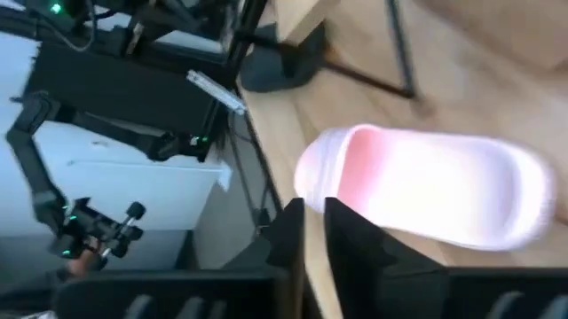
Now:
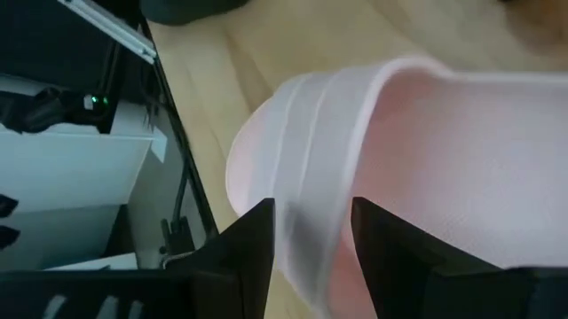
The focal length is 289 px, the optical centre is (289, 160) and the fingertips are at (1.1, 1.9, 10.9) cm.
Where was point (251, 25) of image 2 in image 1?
[308, 96]
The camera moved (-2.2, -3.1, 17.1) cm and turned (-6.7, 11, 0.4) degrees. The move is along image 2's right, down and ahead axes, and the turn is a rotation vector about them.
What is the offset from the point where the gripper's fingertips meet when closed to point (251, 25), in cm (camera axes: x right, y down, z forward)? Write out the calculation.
Match in image 1: (308, 96)
Lens distortion: small
Without the rotation = (308, 96) rotated by (6.7, -11, -0.4) degrees = (251, 59)
Parallax in y = 59 - 25 = 34 px
Pixels from centre = 59 - 160 = -101 px
Depth = (focal length * move down - pixels from centre * move ahead) / parallax = (289 * (-3.1) - (-101) * 17.1) / 34 = (-895.9 - (-1727.1)) / 34 = 831.2 / 34 = 24.4 cm
Right of the camera: about -3.3 cm
Down from the camera: about -11.6 cm
Offset = (right, down, depth) - fingertips = (-3.3, -11.6, 24.4) - (1.1, 1.9, 10.9) = (-4.4, -13.5, 13.5) cm
Is that point where the fingertips would close? no
